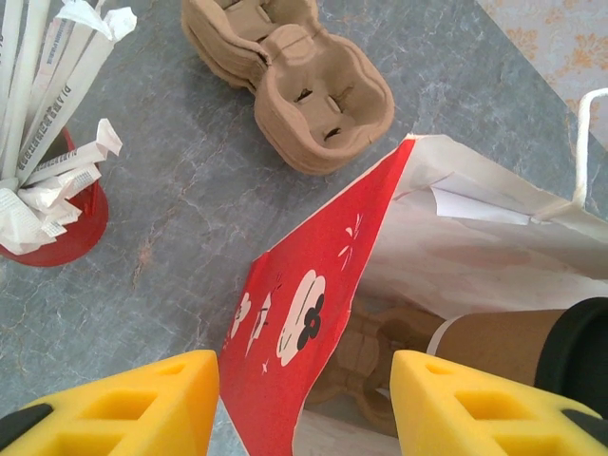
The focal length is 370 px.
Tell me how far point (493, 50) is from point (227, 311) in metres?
0.497

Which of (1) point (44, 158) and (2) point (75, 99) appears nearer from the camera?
(2) point (75, 99)

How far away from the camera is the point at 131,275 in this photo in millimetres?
324

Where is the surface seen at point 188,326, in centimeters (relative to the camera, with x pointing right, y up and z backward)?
(-9.7, -8.6, -32.7)

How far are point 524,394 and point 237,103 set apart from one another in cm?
37.5

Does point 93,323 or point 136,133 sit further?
point 136,133

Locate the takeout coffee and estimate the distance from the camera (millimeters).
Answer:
[507,347], 169 millimeters

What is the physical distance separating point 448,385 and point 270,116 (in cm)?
27.7

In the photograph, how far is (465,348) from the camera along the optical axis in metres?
0.201

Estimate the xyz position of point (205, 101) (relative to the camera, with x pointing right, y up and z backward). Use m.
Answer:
(-0.096, 0.130, -0.380)

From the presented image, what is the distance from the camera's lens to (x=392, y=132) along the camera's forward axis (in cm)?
43.5

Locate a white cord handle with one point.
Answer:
(579, 142)

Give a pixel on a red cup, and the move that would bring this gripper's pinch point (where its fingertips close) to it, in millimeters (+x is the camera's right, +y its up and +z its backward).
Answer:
(84, 233), offset (-166, 31, -191)

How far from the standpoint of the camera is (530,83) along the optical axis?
0.520m

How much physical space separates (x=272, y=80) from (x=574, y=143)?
1.502 feet

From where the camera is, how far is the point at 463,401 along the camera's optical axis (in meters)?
0.070

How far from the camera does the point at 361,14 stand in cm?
46.4

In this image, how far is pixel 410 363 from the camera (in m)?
0.081

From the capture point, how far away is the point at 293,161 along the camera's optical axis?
33.2cm

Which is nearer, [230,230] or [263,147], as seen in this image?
[230,230]
